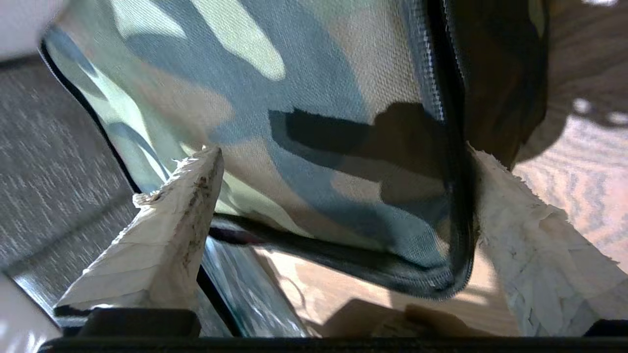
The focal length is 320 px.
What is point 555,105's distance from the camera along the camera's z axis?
23.4cm

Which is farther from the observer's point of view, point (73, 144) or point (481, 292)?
point (73, 144)

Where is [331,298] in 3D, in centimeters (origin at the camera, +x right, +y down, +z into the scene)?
(2.7, 21.9, 58.5)

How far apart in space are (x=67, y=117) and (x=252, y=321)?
55.4cm

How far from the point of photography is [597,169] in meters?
0.238

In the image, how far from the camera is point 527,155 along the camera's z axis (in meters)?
0.263

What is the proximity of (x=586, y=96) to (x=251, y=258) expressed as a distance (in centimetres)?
60.8

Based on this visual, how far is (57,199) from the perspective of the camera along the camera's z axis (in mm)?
502

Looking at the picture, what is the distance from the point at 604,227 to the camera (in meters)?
0.255

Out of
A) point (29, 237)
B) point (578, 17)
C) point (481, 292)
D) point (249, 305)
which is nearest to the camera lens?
point (578, 17)

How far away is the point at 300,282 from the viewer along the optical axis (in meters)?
0.627

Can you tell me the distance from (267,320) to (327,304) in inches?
7.80

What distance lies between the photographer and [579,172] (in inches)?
9.72

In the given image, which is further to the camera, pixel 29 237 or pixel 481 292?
pixel 29 237

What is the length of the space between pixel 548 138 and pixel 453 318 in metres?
0.269

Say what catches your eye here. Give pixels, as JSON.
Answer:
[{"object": "camouflage lid", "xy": [303, 98]}]

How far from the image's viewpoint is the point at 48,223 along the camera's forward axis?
49.6cm

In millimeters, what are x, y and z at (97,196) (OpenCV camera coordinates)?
(-375, 29, 542)
